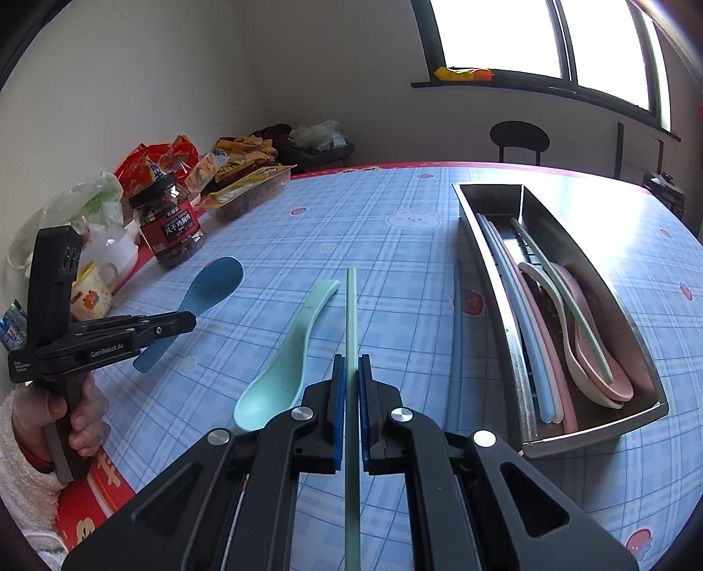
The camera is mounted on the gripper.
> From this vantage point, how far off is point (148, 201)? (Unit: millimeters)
The distance between the lens and point (148, 201) is 309 mm.
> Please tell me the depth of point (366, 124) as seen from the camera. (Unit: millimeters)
Point (366, 124) sits 1076 mm from the camera.
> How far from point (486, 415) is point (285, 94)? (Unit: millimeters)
Going straight from point (285, 94) to point (486, 415) covers 1469 mm.
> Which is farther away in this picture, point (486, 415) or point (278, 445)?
Of point (486, 415) and point (278, 445), the one farther from the camera is point (486, 415).
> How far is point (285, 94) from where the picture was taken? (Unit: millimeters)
Looking through the camera, point (285, 94) is about 1061 mm away.
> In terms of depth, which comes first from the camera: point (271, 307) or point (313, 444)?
Comparing point (271, 307) with point (313, 444), the nearer to the camera is point (313, 444).
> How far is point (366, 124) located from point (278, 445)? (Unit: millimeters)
From point (366, 124) to point (278, 445) it is 1303 mm.
